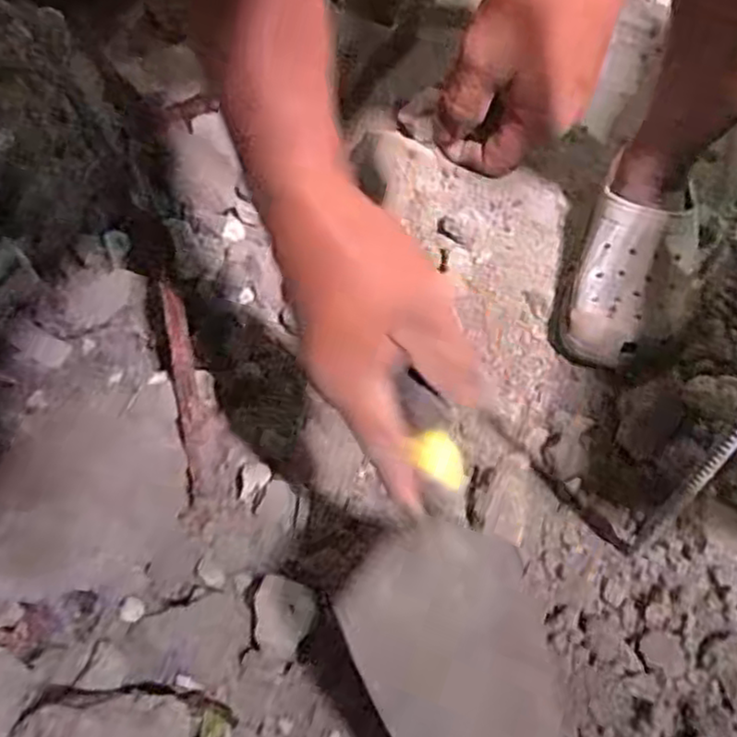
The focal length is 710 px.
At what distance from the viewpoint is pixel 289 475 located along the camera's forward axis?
553 mm

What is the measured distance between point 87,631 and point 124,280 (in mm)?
300

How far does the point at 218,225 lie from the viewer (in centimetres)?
69.7

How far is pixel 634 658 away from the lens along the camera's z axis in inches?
19.76

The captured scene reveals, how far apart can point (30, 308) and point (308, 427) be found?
0.888 feet

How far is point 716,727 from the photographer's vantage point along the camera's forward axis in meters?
0.457

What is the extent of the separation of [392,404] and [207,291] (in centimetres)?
36.7

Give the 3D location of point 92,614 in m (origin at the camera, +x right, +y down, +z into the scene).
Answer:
(-0.170, 0.152, 0.483)

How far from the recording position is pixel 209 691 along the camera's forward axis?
18.29 inches

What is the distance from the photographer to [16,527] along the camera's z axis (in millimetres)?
472

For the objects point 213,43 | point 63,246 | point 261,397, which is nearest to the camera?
point 261,397

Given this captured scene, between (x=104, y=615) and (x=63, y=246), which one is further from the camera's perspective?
(x=63, y=246)

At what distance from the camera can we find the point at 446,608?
375 mm

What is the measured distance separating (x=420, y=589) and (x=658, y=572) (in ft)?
0.809

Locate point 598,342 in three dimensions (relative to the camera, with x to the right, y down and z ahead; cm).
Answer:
(19.9, -2.4, 59.6)

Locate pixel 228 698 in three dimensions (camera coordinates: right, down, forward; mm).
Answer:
(-82, 198, 463)

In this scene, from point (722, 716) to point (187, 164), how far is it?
2.206 ft

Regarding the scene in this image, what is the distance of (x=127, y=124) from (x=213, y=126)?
0.094 meters

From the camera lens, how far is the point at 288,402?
593 millimetres

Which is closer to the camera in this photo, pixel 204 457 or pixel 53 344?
pixel 204 457

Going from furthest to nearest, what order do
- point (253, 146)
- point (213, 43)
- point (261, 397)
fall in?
point (213, 43), point (261, 397), point (253, 146)

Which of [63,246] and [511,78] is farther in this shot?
[63,246]

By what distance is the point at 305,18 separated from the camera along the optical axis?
30.4 cm
